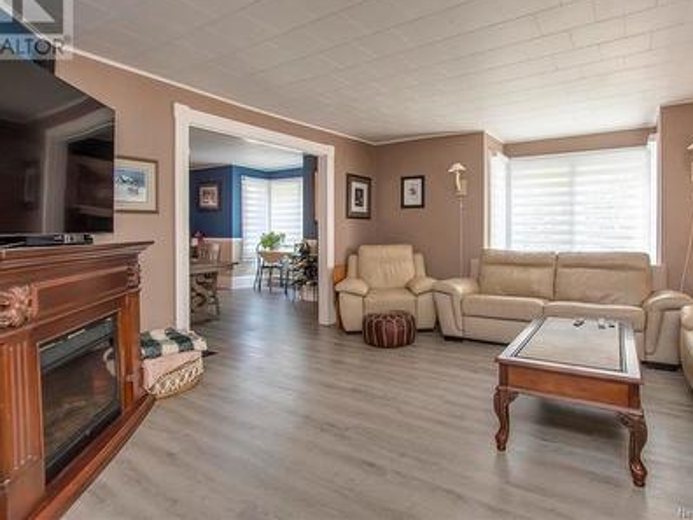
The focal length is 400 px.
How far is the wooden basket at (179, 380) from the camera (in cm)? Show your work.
Endpoints: (149, 393), (203, 364)
Real size ≈ 42.5 cm
Apparent size = sqrt((203 - 149)^2 + (393 - 364)^2) = 61 px
Distance from the camera = focal length * real size / apparent size = 400 * 42.5 / 61 = 278.7 cm
